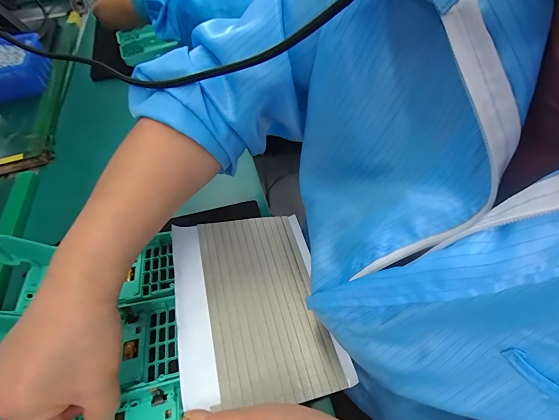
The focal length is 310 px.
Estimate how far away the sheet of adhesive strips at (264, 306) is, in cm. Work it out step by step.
Edges: (258, 218), (258, 404)
True span ≈ 18.4 cm
Span in the image = 404 - 218 = 186 px
Depth = focal length · true span / span in the image = 310 · 18.4 / 186 = 30.7 cm
